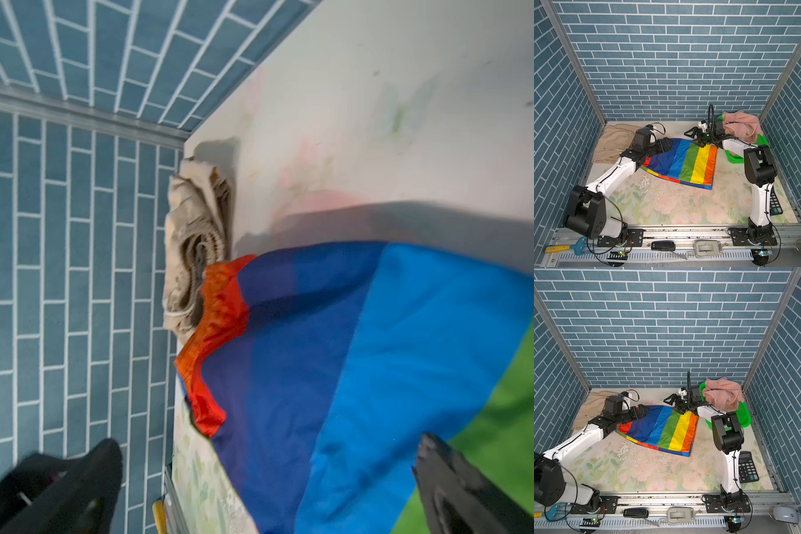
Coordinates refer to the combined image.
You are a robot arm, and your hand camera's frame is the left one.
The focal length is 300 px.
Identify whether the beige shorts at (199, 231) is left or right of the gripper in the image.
My answer: left.
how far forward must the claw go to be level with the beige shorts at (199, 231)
That'd be 32.3 cm.
